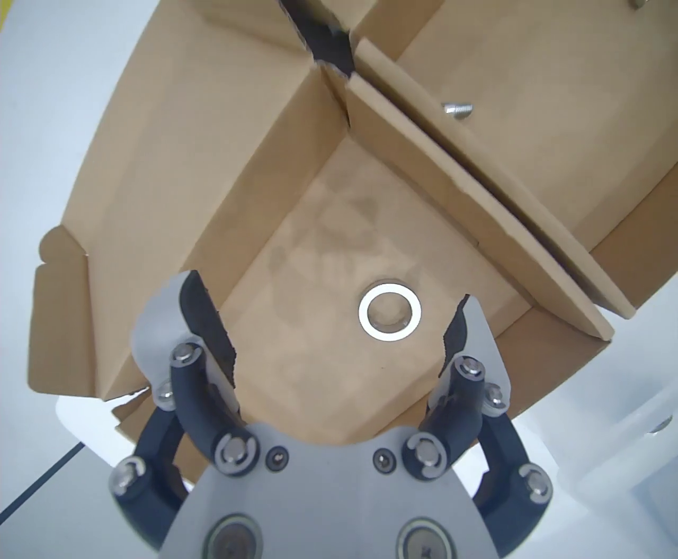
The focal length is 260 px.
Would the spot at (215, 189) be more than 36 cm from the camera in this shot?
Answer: no
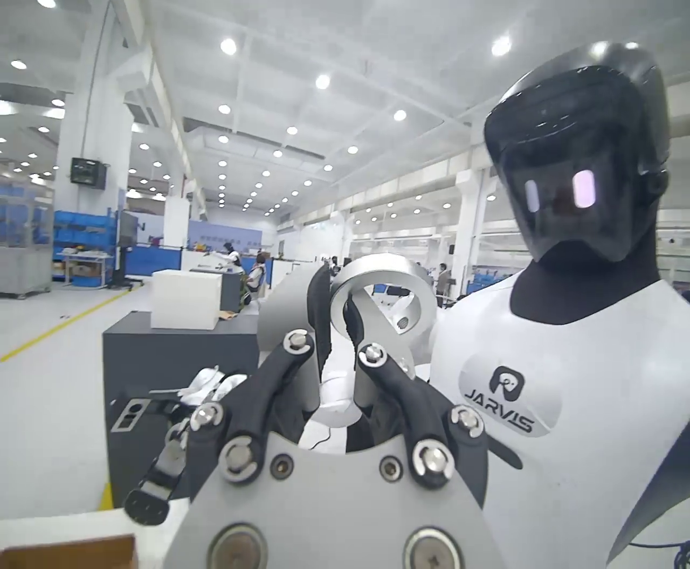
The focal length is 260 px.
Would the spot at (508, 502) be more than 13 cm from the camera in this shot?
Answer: yes
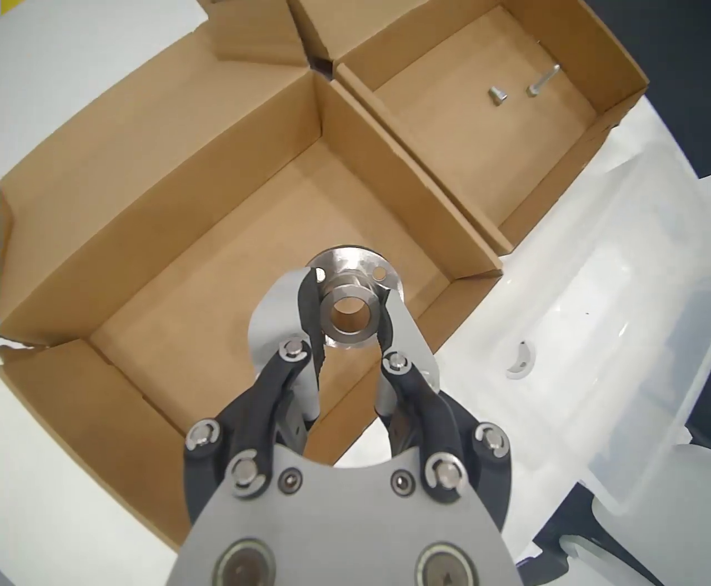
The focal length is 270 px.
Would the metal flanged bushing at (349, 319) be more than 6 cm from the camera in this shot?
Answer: yes
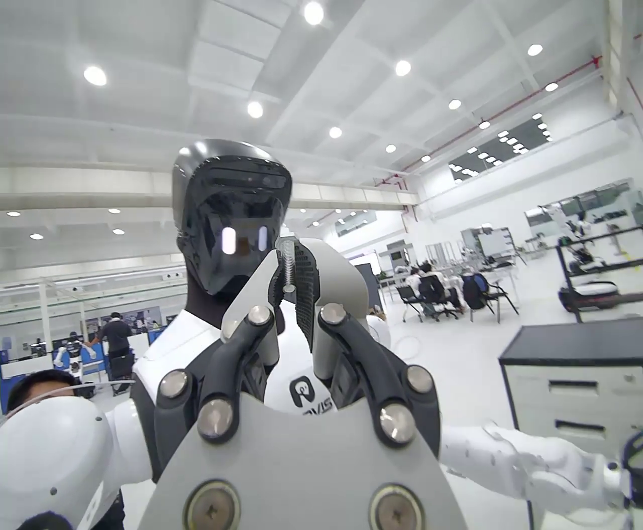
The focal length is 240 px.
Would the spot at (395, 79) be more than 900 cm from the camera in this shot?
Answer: no
